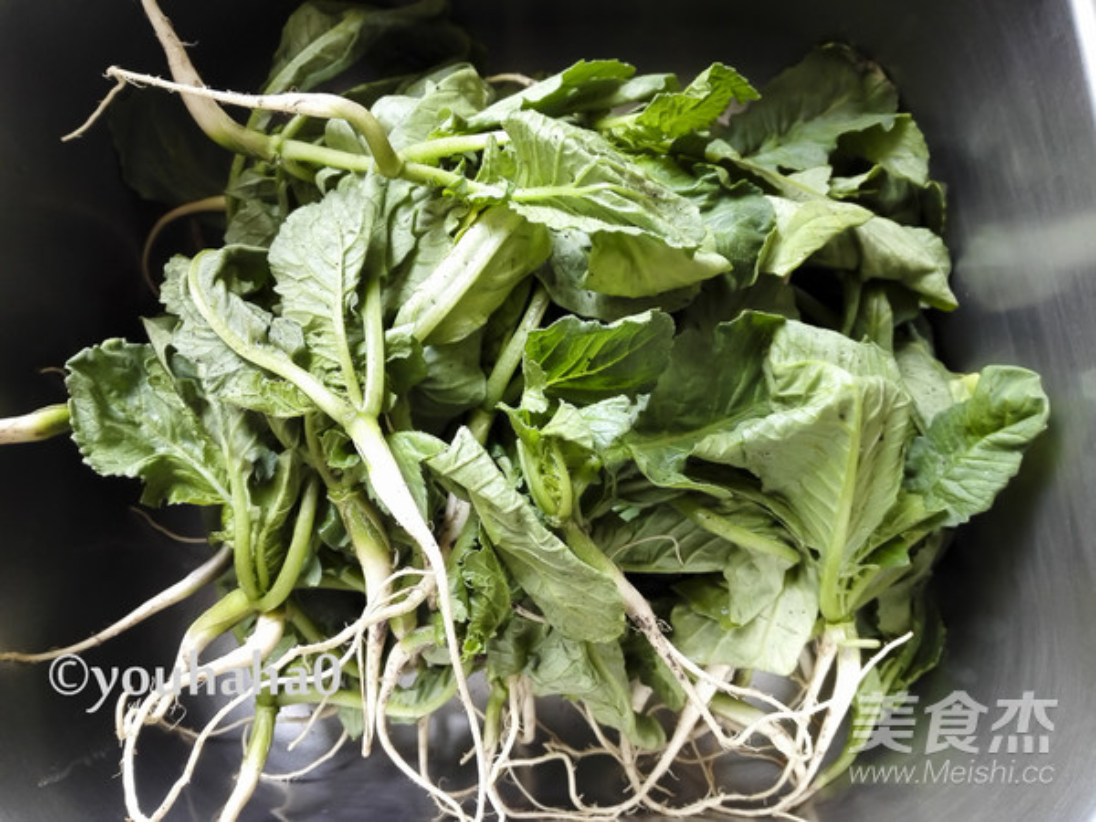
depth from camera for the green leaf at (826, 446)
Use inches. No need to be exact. 18
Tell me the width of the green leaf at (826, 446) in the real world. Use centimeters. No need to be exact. 7
